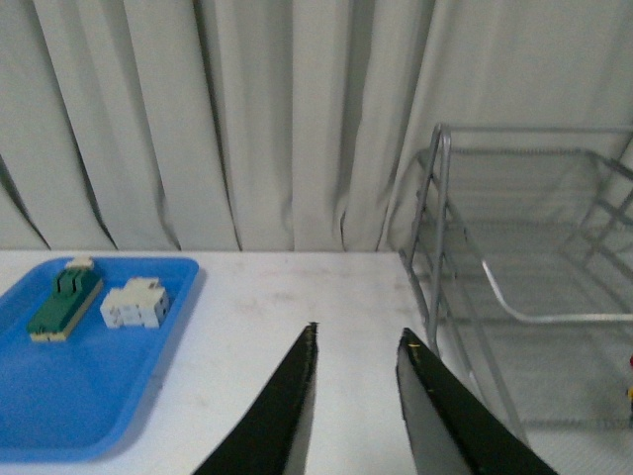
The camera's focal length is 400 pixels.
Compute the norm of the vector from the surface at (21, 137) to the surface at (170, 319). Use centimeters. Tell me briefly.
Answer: Going straight from the surface at (21, 137) to the surface at (170, 319) covers 35.4 centimeters.
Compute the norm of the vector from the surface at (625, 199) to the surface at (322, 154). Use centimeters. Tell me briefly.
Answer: Going straight from the surface at (625, 199) to the surface at (322, 154) covers 42.5 centimeters.
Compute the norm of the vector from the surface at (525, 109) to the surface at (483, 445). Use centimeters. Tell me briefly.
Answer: Going straight from the surface at (525, 109) to the surface at (483, 445) covers 57.3 centimeters.
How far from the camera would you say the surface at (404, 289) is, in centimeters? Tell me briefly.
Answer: The distance from the camera to the surface at (404, 289) is 60.7 centimeters.
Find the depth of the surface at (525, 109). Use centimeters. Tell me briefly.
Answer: Relative to the camera, the surface at (525, 109) sits at a depth of 52.9 centimeters.
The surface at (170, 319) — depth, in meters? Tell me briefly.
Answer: Looking through the camera, the surface at (170, 319) is about 0.507 meters away.
